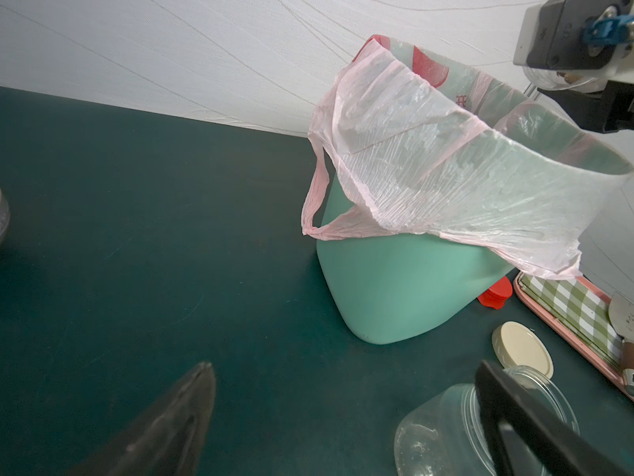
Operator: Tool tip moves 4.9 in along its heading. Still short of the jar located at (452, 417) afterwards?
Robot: no
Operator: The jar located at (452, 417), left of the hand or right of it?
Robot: right
